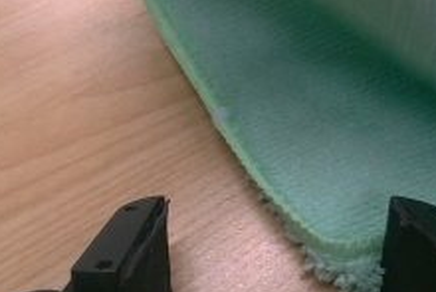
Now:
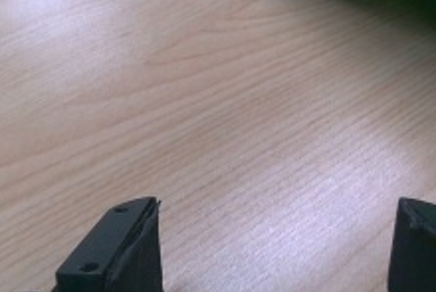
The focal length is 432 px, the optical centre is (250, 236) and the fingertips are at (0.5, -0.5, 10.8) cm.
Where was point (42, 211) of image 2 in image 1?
[49, 223]
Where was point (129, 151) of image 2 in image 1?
[149, 152]
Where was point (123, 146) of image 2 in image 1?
[141, 145]
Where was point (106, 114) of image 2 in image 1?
[120, 108]
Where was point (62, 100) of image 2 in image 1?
[70, 91]
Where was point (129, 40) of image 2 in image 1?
[146, 21]
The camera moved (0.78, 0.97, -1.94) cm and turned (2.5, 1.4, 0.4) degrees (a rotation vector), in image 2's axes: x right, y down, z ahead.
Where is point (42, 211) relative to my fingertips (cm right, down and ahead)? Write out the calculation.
Same point in image 1: (49, 223)
Lens distortion: small
Without the rotation = (49, 223) rotated by (-2.5, -1.4, -0.4) degrees = (36, 243)
Parallax in y = 243 - 211 = 32 px
Pixels from centre = 243 - 236 = 7 px
Depth = (focal length * move down - pixels from centre * move ahead) / parallax = (432 * 0.97 - 7 * (-1.94)) / 32 = (419.04 - (-13.58)) / 32 = 432.62 / 32 = 13.5 cm
Right of the camera = (x - centre x) * depth / focal length = (42 - 250) * 13.5 / 432 = -6.5 cm
Down from the camera = (y - centre y) * depth / focal length = (211 - 236) * 13.5 / 432 = -0.8 cm
Offset = (right, down, depth) - fingertips = (-6.5, -0.8, 13.5) - (0.5, -0.5, 10.8) = (-7.0, -0.3, 2.7) cm
Between the fingers? no
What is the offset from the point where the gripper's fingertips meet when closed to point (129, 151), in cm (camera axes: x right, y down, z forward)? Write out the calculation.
Same point in image 1: (149, 152)
Lens distortion: small
Without the rotation = (149, 152) rotated by (-2.5, -1.4, -0.4) degrees = (138, 172)
Parallax in y = 172 - 151 = 21 px
Pixels from centre = 172 - 236 = -64 px
Depth = (focal length * move down - pixels from centre * move ahead) / parallax = (432 * 0.97 - (-64) * (-1.94)) / 21 = (419.04 - 124.16) / 21 = 294.88 / 21 = 14.0 cm
Right of the camera = (x - centre x) * depth / focal length = (129 - 250) * 14.0 / 432 = -3.9 cm
Down from the camera = (y - centre y) * depth / focal length = (151 - 236) * 14.0 / 432 = -2.8 cm
Offset = (right, down, depth) - fingertips = (-3.9, -2.8, 14.0) - (0.5, -0.5, 10.8) = (-4.4, -2.3, 3.2) cm
Between the fingers? no
